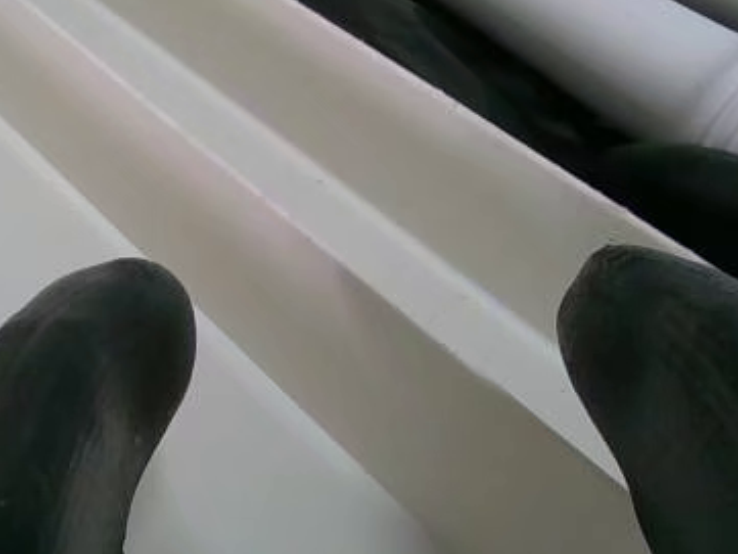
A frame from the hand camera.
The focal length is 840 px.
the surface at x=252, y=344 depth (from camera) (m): 0.14
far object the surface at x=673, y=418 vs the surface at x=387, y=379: surface at x=387, y=379
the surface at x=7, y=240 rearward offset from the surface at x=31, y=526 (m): 0.10
